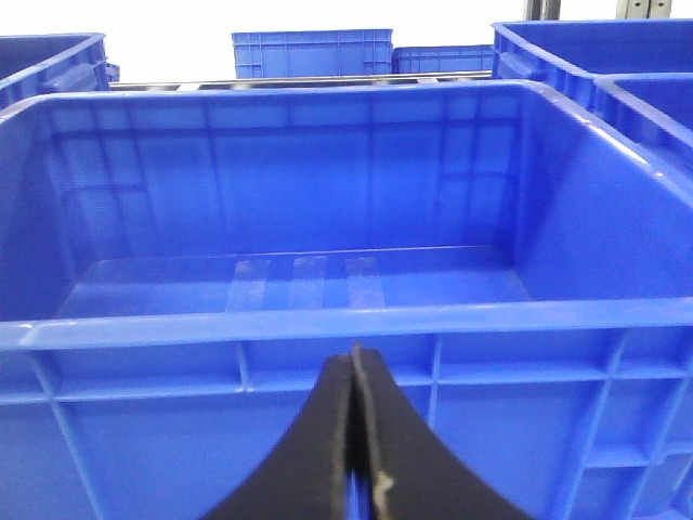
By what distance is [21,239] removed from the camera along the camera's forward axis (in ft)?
1.279

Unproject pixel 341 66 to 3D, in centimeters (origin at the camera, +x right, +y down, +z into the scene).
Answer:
(-2.0, -37.5, 109.7)

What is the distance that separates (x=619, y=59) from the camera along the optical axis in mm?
699

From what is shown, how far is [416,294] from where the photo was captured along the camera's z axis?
0.439 meters

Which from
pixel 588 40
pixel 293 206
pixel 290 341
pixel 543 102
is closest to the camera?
pixel 290 341

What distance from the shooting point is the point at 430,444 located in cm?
7.9

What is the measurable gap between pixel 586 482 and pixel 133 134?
15.56 inches

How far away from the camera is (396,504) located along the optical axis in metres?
0.064

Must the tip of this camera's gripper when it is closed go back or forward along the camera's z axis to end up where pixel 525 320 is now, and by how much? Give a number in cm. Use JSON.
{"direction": "forward", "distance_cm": 5.3}

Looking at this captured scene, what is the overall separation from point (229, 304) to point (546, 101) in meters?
0.292

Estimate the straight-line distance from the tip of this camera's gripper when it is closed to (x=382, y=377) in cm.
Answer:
1.9

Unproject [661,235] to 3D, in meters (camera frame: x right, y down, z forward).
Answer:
(0.156, -0.007, 0.269)

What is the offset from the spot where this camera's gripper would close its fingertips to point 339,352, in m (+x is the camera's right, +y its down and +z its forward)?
(-0.005, 0.004, 0.066)

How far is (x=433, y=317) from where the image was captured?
0.562 ft

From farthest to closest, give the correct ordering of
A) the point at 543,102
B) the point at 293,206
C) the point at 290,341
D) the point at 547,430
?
the point at 293,206 → the point at 543,102 → the point at 547,430 → the point at 290,341

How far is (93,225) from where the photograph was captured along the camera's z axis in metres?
0.474

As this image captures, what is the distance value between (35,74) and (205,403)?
44.5 cm

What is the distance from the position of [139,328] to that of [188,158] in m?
0.297

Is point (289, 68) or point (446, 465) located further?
point (289, 68)

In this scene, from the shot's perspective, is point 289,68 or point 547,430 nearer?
point 547,430

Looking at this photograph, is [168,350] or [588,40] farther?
[588,40]

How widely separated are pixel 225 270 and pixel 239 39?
2.492 ft

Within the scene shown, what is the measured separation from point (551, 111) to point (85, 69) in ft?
1.645

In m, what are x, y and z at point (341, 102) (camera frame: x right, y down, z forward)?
(-0.008, -0.117, 0.426)

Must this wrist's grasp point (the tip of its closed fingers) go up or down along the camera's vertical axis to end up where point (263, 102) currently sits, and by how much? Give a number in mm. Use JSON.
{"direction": "up", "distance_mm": 148}

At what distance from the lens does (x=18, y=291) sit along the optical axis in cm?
38.5

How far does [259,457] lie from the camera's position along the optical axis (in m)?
0.208
